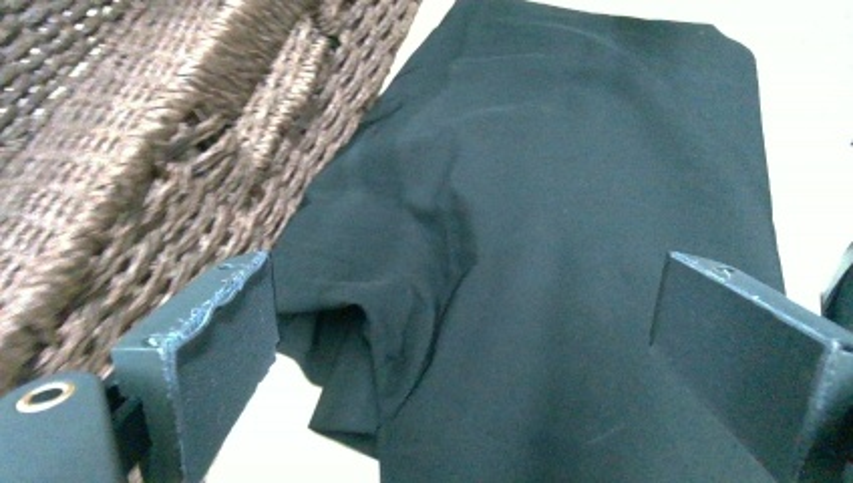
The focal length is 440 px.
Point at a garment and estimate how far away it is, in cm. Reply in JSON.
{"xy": [552, 155], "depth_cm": 20.6}
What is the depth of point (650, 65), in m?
0.23
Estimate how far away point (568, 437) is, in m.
0.15
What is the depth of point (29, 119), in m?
0.32
